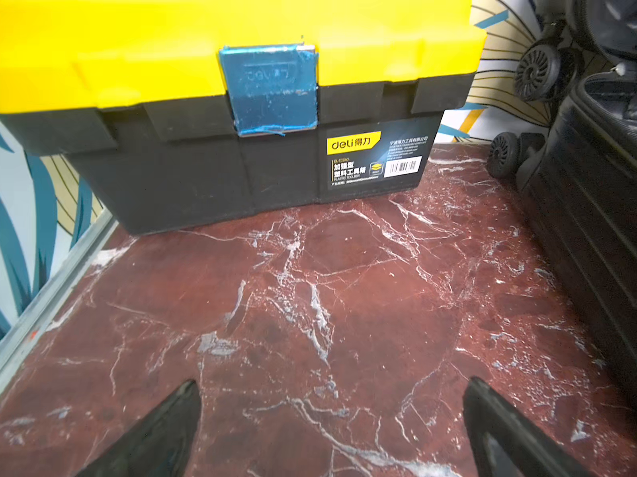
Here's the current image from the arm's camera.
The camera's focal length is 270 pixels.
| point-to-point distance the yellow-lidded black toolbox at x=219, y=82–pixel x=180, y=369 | 19.6 cm. |
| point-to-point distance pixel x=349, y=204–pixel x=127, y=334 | 23.9 cm. |
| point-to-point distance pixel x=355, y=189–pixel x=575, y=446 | 25.8 cm. |
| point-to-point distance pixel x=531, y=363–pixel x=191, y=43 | 32.2 cm. |
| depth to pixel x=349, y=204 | 31.6 cm. |
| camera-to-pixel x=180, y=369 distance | 20.5 cm. |
